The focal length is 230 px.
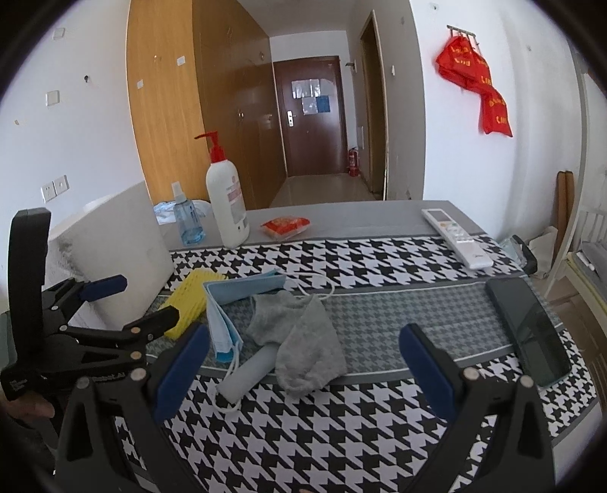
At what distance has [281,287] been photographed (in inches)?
11.41

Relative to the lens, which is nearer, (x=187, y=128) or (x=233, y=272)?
(x=233, y=272)

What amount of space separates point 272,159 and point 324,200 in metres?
0.92

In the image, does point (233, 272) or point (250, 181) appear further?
point (250, 181)

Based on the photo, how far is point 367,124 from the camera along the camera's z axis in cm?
240.7

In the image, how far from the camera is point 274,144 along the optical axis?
2917 millimetres

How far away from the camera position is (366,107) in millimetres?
2282

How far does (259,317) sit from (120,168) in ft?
5.19

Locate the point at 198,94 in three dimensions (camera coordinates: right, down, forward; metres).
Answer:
(-0.633, -0.979, 1.035)

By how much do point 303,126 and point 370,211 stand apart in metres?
3.47

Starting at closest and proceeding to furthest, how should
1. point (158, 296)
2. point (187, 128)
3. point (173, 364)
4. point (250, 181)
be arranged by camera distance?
point (173, 364) → point (158, 296) → point (187, 128) → point (250, 181)

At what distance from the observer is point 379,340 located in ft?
0.67

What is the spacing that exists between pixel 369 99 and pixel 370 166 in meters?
0.84

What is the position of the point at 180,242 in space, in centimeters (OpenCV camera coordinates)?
(-26.1, -3.2, 44.1)

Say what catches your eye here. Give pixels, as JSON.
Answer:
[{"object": "net", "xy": [190, 303]}]

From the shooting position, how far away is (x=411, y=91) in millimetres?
1018

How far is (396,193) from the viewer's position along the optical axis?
5.664ft

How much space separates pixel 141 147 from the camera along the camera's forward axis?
120.8cm
